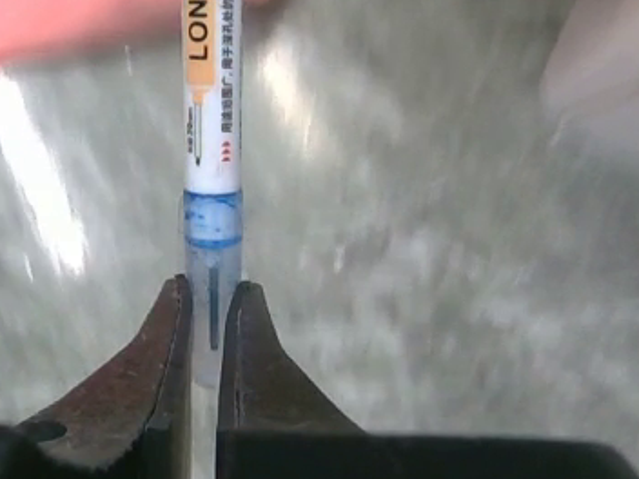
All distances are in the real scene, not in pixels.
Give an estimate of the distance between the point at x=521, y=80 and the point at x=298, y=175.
5 inches.
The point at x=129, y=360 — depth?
4 inches.
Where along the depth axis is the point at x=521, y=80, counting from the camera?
14 inches.
